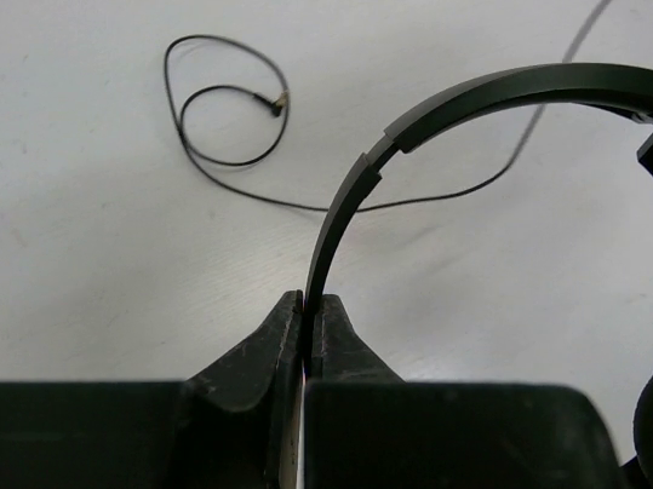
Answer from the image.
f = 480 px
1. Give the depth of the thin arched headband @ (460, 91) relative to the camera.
111 mm.
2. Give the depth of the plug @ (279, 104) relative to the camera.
351 mm.
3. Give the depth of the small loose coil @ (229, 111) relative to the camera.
345 mm.
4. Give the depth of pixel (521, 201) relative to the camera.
371 mm.
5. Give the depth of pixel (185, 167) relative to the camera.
331 mm.
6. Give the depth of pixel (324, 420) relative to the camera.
36 mm.
